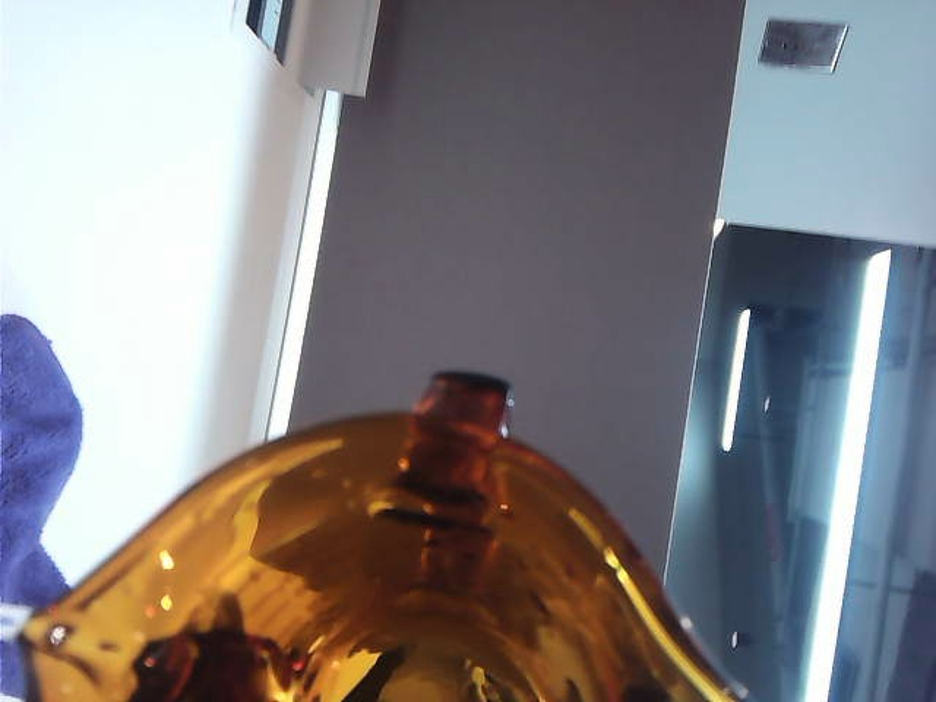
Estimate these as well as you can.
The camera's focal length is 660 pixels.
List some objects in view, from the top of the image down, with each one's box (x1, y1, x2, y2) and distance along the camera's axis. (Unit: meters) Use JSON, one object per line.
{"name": "metal wall plate", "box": [759, 19, 848, 73], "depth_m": 1.918}
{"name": "blue towel", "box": [0, 314, 82, 696], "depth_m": 0.282}

